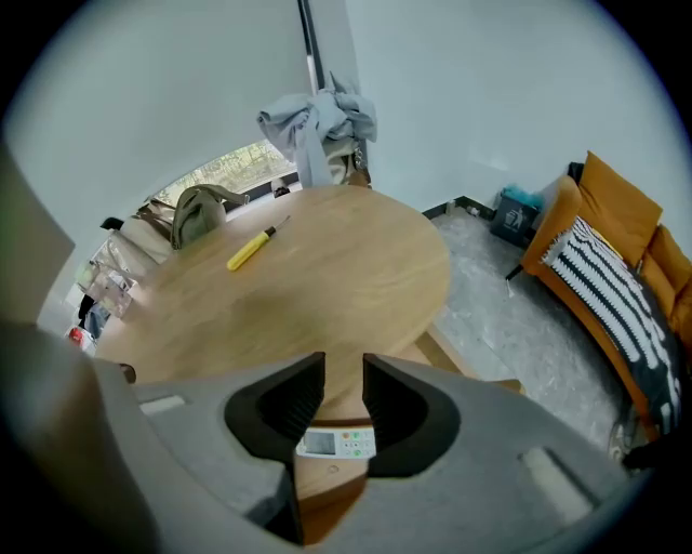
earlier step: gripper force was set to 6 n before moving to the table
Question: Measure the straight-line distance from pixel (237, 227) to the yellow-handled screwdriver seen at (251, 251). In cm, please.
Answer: 16.1

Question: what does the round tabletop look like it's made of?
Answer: light wood, or something wood-look

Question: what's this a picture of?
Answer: it's a wide-angle gripper view of a room with a round table, a screwdriver, a remote, some piled-up clothes and bags, and an orange-brown sofa.

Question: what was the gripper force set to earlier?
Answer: 6 n

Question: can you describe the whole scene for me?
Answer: a gripper with black fingers is held over a round light-brown table with a yellow-handled screwdriver on it, and a white remote shows between the fingers. to the right there's an orange-brown sofa with a black and white striped cloth on it, standing on a grey floor. bags and clothes are piled up behind the table by a low window, and the walls are pale.

